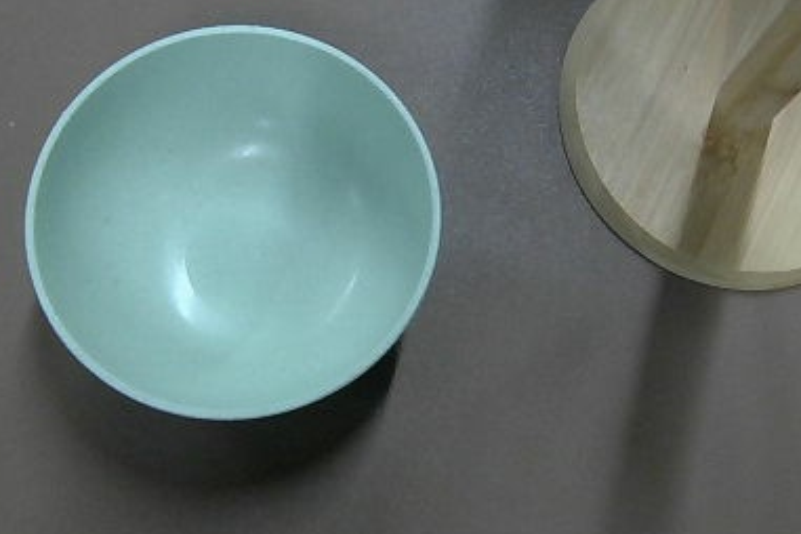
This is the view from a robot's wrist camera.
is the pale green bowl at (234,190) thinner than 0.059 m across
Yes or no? No
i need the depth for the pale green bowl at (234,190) 0.369 m
